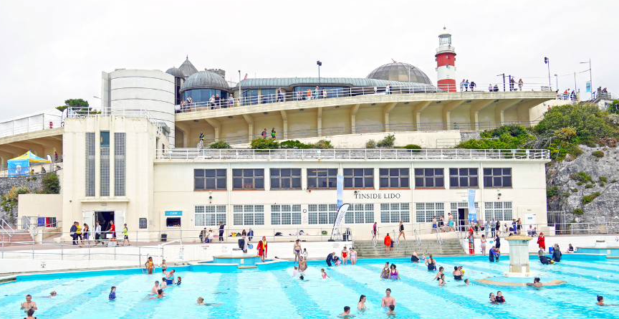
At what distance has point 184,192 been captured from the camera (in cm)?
3759

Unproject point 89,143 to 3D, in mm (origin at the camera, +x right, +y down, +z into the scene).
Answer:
(-13885, -1042, 34929)

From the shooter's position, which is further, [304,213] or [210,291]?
[304,213]

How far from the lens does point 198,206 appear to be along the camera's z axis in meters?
37.5

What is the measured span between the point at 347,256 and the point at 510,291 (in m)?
11.3

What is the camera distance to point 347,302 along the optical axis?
790 inches

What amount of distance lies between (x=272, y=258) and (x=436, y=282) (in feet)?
35.0

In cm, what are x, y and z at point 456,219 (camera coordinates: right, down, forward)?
(1059, 433, 3949)

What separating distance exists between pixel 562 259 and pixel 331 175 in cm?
1575

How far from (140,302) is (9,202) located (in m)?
26.1

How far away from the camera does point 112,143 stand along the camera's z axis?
34.9 metres

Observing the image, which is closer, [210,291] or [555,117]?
[210,291]

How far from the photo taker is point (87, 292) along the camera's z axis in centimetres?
2215

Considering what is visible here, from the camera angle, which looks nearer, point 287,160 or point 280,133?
point 287,160

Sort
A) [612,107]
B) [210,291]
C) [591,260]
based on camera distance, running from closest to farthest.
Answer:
[210,291], [591,260], [612,107]

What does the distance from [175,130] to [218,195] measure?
817 inches

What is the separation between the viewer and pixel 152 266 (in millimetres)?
27094

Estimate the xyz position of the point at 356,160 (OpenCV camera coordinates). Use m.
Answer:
(3.34, 0.05, 39.13)

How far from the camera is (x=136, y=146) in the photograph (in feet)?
116

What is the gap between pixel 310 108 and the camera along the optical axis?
53812 mm

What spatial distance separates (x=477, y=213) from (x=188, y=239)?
2052 centimetres

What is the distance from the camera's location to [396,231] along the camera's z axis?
127ft

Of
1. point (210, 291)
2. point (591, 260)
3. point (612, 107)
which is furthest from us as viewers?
point (612, 107)
